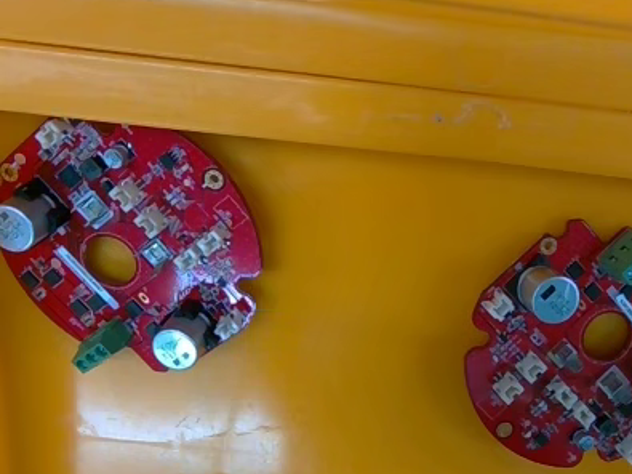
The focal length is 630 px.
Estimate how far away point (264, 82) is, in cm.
13.8
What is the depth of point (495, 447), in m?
0.248
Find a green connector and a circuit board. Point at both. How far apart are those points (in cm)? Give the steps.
Green connector: pixel (116, 333), depth ≈ 21.8 cm
Circuit board: pixel (532, 388), depth ≈ 22.3 cm
Difference across the image ≈ 14.7 cm
Depth difference = 22.3 − 21.8 = 0.5 cm
Straight-line distance = √(difference across the image² + depth difference²) = √(14.7² + 0.5²) = 14.7 cm
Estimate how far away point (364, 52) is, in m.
0.137
